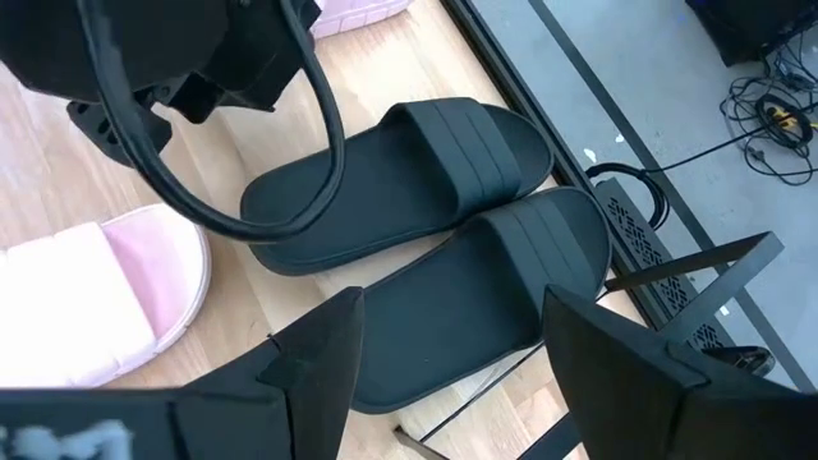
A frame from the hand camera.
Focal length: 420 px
Prompt: distance from camera to the shelved pink slide at (x=104, y=283)?
A) 0.255 metres B) 0.957 metres C) 0.132 metres D) 0.494 metres
Response: A)

Prompt: Along the line the hand is pointing, how far ahead of the fingertips does the strap at (x=455, y=125) lie?
A) 0.112 metres B) 0.206 metres
Response: B)

Prompt: Determine how far the end effector tips are from the black slide at (x=453, y=311).
A) 0.175 metres B) 0.084 metres
Response: A)

Prompt: Is the strap at (x=455, y=125) to your left, gripper-wise?
A) Yes B) No
Response: B)

Prompt: Operator question: is the shelved pink slide at (x=104, y=283) on the right of the gripper?
A) No B) Yes
Response: A)

